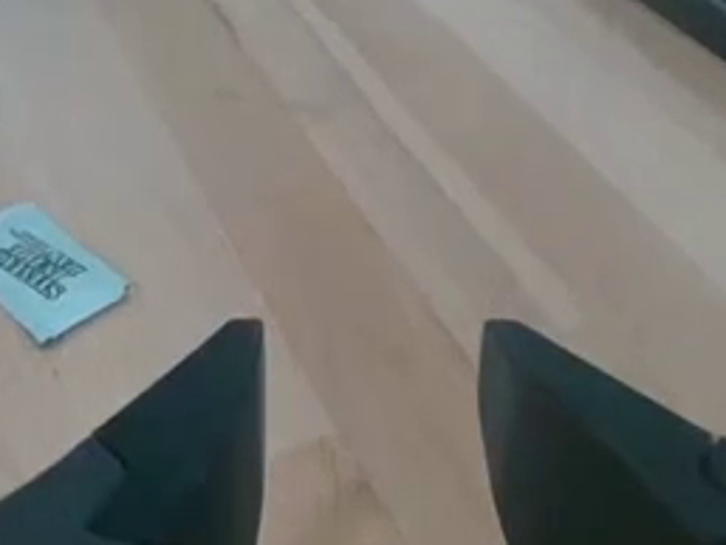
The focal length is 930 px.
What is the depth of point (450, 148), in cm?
36.2
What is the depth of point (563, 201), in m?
0.341
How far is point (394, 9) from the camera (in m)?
0.440
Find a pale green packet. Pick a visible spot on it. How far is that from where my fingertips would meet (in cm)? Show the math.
Where the fingertips would meet: pixel (392, 382), depth ≈ 10.9 cm
Pale green packet: pixel (35, 269), depth ≈ 30.7 cm
Forward = object depth - fingertip depth = 30.7 - 10.9 = 19.8 cm
Right of the fingertips ≈ -10.0 cm
Down from the fingertips ≈ -0.4 cm
Distance = √(forward² + right² + down²) = √(19.8² + (-10.0)² + (-0.4)²) = 22.2 cm
